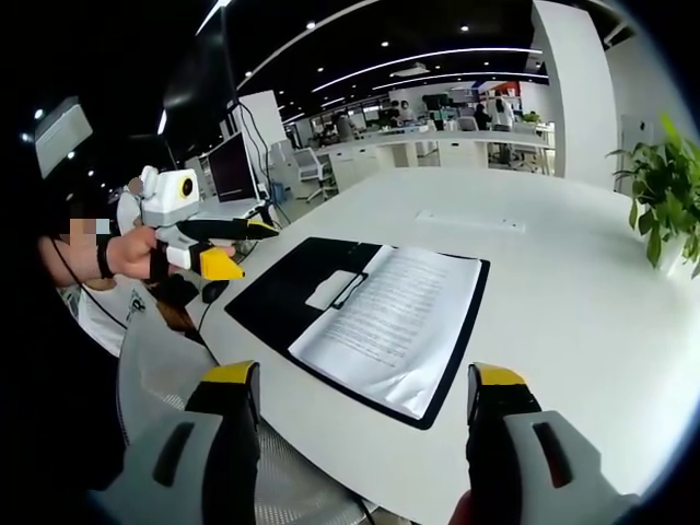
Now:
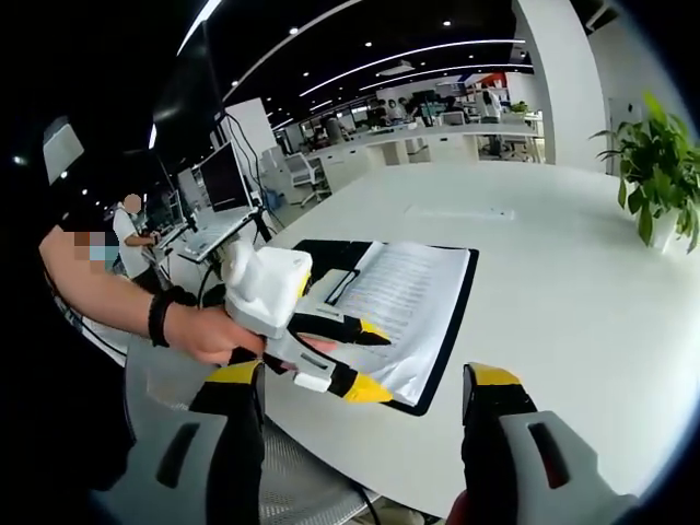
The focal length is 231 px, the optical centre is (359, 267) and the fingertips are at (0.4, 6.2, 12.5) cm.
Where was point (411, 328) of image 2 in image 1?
[420, 338]
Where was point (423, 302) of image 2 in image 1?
[433, 312]
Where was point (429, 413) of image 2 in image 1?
[434, 427]
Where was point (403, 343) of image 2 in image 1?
[411, 353]
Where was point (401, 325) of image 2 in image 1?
[410, 334]
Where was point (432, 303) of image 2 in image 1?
[442, 313]
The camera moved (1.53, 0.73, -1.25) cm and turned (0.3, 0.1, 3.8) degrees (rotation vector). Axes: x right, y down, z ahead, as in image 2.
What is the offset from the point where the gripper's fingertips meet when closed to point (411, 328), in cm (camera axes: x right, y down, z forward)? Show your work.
Same point in image 1: (420, 338)
Lens distortion: too large to triangulate
Depth by eye: about 29.9 cm
Right of the camera: about 7.1 cm
Down from the camera: about 8.2 cm
Offset = (right, down, depth) - fingertips = (7.1, 8.2, 29.9) - (0.4, 6.2, 12.5) = (6.7, 2.0, 17.4) cm
Between the fingers? no
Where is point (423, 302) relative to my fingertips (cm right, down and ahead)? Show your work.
Same point in image 1: (433, 312)
Lens distortion: too large to triangulate
Depth by eye: about 33.3 cm
Right of the camera: about 9.7 cm
Down from the camera: about 5.2 cm
Offset = (right, down, depth) - fingertips = (9.7, 5.2, 33.3) - (0.4, 6.2, 12.5) = (9.3, -1.0, 20.8) cm
Between the fingers? no
